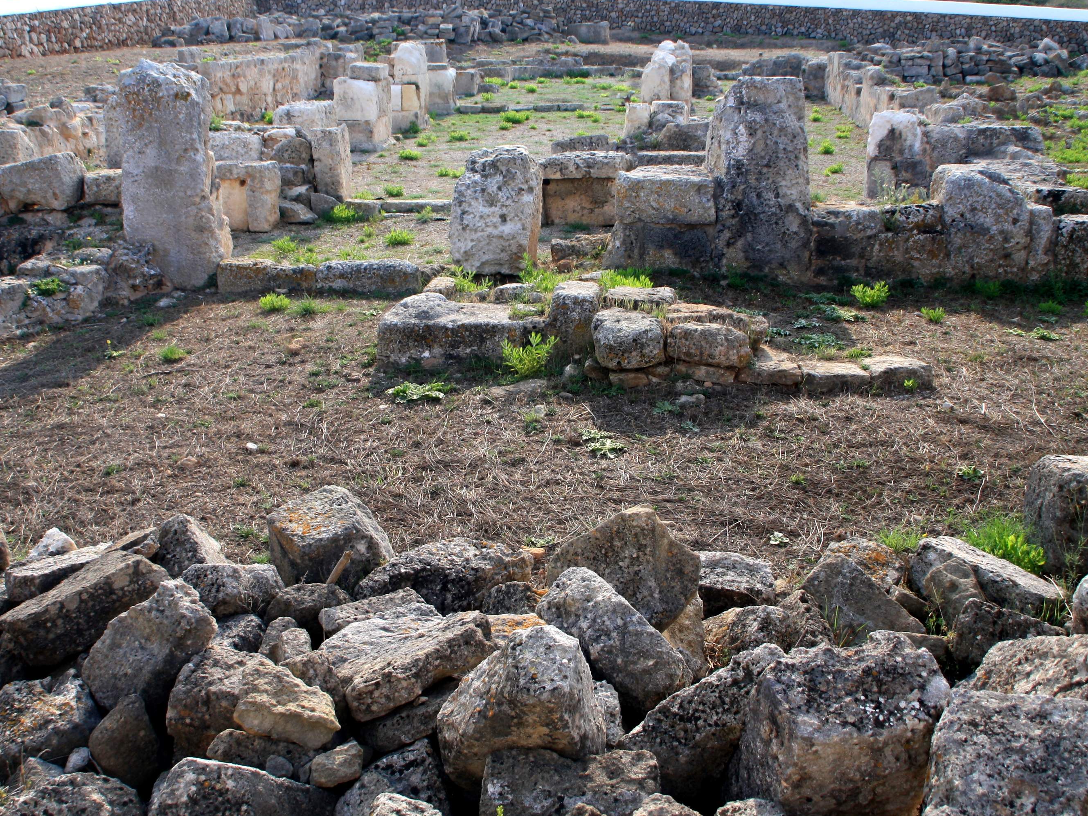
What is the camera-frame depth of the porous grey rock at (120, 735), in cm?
392.6
